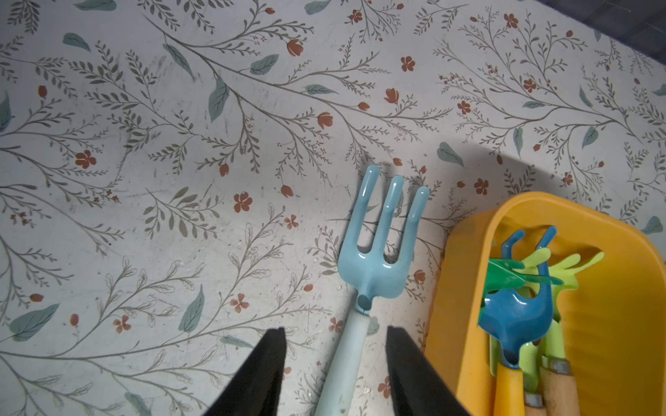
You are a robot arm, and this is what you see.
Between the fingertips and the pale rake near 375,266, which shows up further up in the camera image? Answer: the pale rake near 375,266
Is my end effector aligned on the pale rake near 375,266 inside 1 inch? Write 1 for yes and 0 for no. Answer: 0
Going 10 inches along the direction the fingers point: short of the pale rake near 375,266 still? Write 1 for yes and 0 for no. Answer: 0
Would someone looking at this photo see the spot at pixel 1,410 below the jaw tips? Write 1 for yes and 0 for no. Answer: 1
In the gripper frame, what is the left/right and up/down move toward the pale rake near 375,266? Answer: right: 1.5 inches and down: 1.9 inches
